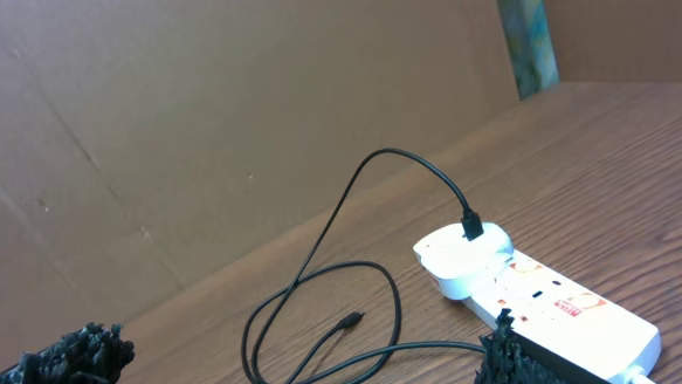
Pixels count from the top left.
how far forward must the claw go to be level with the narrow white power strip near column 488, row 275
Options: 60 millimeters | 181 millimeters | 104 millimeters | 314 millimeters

181 millimeters

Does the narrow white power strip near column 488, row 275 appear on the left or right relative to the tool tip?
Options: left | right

right

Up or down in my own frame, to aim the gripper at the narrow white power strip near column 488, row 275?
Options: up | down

down

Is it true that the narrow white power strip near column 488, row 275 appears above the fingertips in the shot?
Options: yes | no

yes

